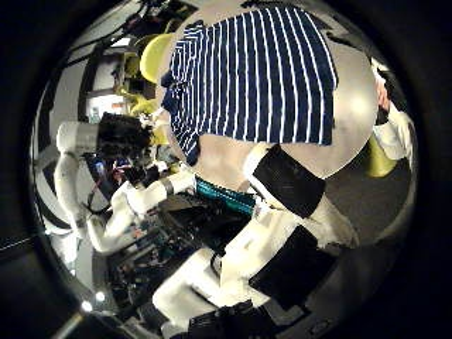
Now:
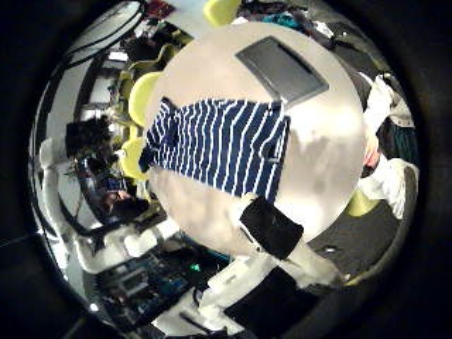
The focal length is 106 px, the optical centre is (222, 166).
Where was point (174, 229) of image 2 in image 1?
[187, 183]
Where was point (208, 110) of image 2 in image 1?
[234, 34]
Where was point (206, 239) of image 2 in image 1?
[228, 176]
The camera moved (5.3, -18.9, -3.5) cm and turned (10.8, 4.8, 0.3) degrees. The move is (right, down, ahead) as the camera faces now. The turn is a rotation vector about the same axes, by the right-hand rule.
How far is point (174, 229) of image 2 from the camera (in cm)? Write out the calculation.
In image 1: (187, 183)
Lens distortion: too large to triangulate
Estimated depth ≈ 52.6 cm
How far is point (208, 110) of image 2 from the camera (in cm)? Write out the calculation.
In image 1: (234, 34)
Lens distortion: too large to triangulate
Estimated depth ≈ 26.8 cm
